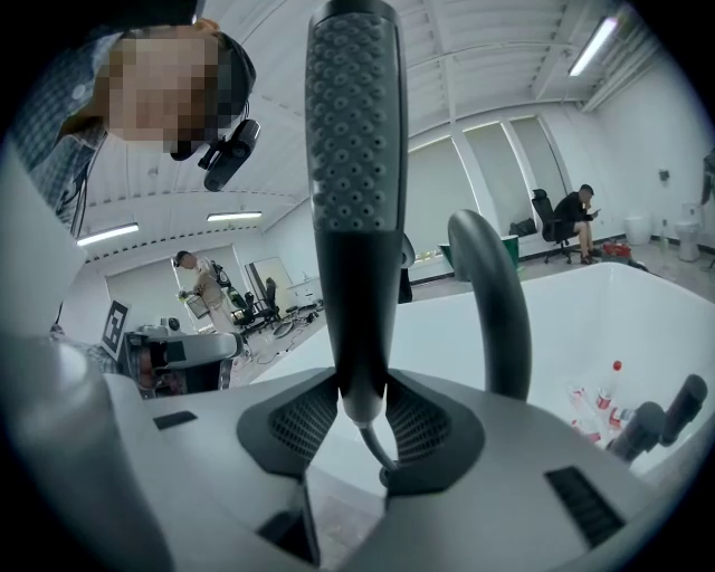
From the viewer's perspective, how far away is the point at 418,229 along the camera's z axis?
3.397 meters

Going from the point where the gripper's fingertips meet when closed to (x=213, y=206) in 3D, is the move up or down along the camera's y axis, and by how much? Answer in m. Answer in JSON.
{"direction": "up", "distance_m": 1.721}

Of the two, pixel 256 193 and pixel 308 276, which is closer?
pixel 256 193

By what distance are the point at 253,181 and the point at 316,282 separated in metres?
2.739

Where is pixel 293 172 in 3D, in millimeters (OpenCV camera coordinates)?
(-1396, -2330, 2999)

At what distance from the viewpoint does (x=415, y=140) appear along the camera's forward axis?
8.875 feet

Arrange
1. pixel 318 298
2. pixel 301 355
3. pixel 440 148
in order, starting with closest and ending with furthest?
1. pixel 301 355
2. pixel 440 148
3. pixel 318 298

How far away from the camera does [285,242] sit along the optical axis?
4.952 meters

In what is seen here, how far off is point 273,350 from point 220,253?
3753mm

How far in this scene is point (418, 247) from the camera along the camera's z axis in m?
3.522

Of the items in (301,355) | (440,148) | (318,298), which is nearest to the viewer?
(301,355)

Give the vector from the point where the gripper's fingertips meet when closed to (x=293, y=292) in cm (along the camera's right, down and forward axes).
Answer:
(-196.4, 17.0, 464.6)

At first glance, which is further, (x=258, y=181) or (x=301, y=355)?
(x=258, y=181)

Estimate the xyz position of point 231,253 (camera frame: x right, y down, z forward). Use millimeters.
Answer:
(-3923, -963, 4382)

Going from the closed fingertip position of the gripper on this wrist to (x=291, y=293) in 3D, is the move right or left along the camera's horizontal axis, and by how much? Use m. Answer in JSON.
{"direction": "left", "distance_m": 2.059}

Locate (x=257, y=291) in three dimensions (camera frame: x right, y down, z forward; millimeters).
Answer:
(-3038, 191, 4534)

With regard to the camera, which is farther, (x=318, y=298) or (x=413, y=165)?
(x=318, y=298)

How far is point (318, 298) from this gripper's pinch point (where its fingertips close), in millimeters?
4462

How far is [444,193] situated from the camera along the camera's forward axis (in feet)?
9.603

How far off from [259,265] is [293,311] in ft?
5.867

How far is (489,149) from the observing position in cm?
216.7

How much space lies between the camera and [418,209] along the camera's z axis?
10.695 ft

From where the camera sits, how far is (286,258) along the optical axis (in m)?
5.121

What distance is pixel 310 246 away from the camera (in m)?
4.571

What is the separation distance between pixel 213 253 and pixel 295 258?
2.517 metres

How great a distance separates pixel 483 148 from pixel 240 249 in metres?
6.603

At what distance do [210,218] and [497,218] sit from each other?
5490 millimetres
